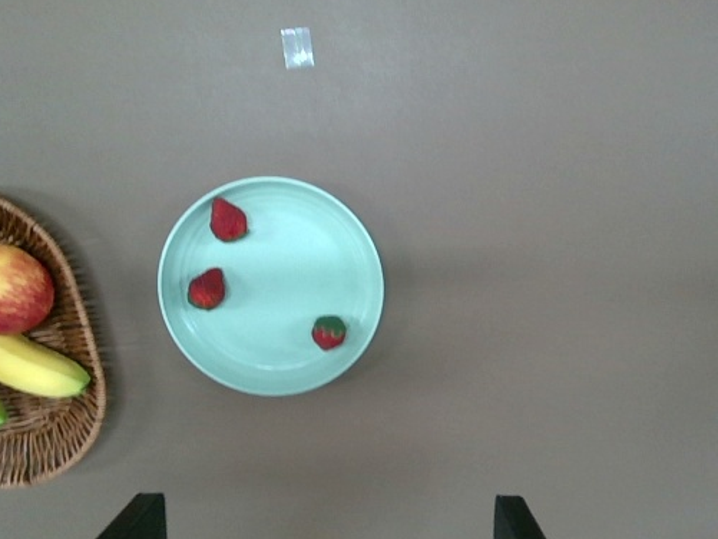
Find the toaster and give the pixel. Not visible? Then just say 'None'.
None

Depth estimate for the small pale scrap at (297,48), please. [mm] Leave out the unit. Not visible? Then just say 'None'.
476

